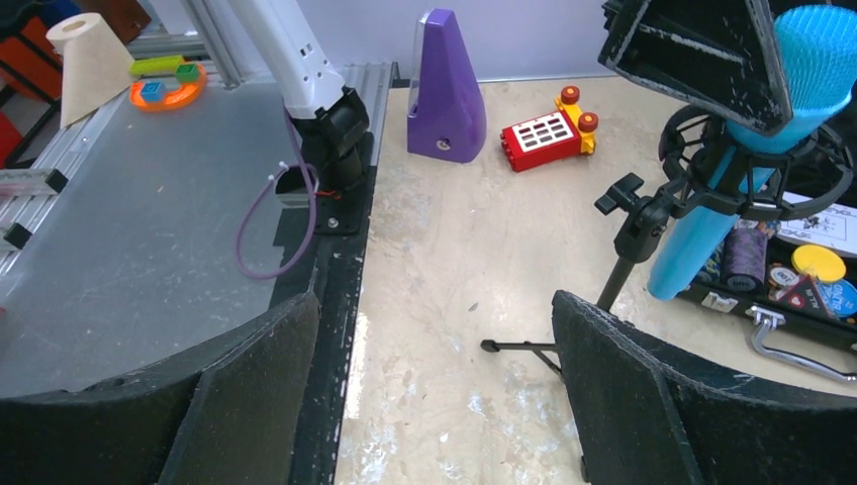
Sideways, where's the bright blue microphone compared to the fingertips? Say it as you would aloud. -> Eighteen centimetres to the right.
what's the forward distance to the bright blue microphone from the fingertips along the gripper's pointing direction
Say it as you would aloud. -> Thirteen centimetres.
